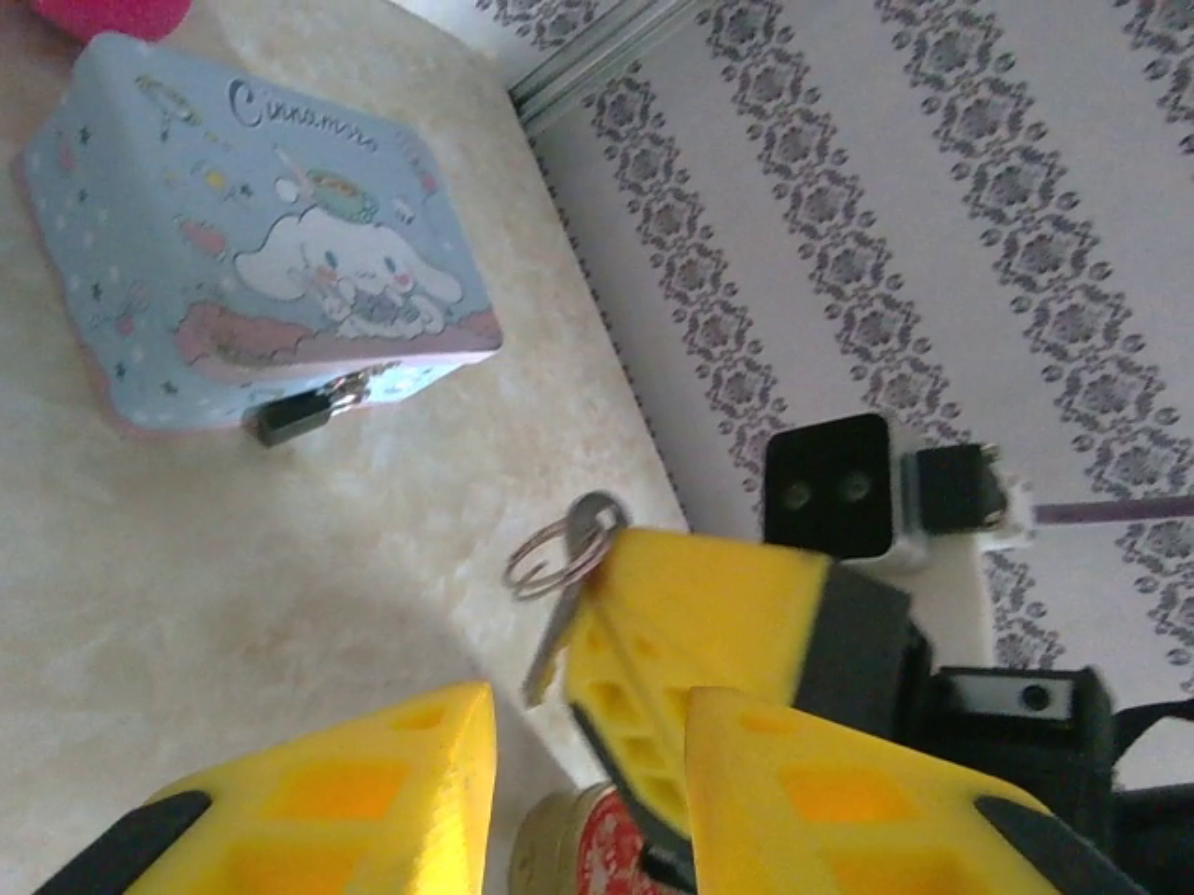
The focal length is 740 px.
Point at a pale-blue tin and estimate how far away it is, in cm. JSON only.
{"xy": [262, 224], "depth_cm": 27.9}
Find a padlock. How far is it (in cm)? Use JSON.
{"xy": [306, 407], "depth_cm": 31.6}
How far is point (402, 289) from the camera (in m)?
0.334
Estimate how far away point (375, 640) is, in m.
0.344
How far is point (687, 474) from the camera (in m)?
0.737
